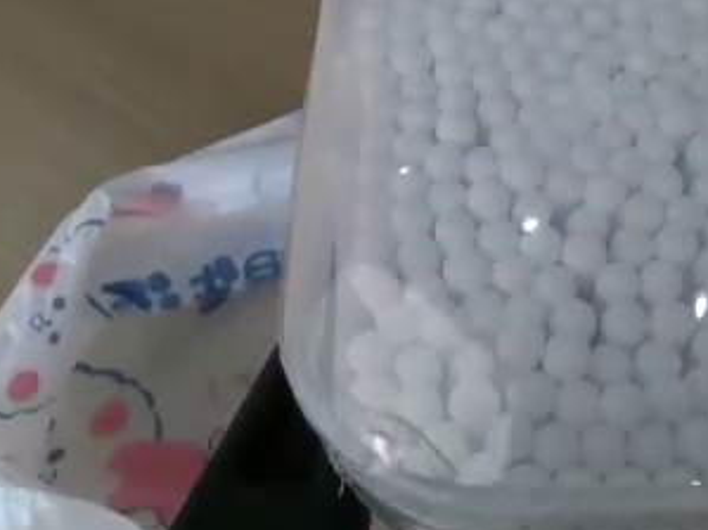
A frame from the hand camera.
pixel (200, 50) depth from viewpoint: 46.9 centimetres.
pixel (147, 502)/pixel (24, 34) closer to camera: Pixel (147, 502).
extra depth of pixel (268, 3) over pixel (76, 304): 18.2 centimetres.
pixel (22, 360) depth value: 30.1 centimetres.
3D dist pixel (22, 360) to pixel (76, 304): 2.7 centimetres.
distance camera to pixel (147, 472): 32.6 centimetres.
